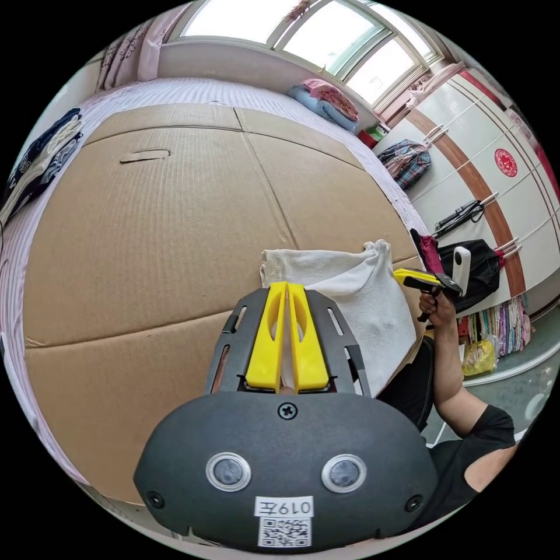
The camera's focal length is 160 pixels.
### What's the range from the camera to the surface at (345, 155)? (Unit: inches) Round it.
30in.

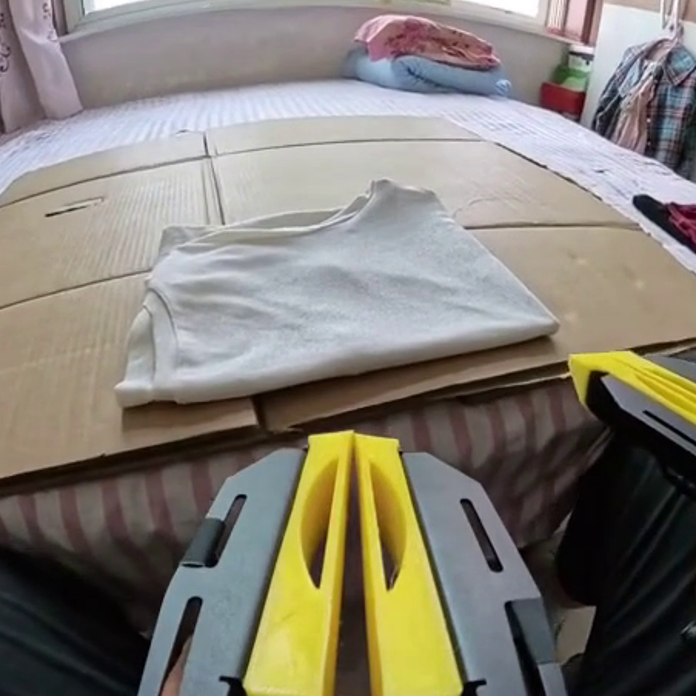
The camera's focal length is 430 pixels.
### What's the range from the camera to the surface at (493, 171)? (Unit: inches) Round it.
37in.

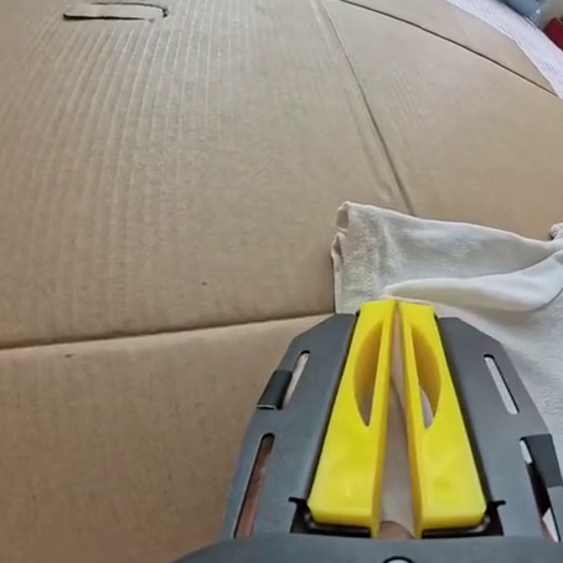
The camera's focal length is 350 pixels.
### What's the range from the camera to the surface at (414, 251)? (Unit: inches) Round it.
10in.

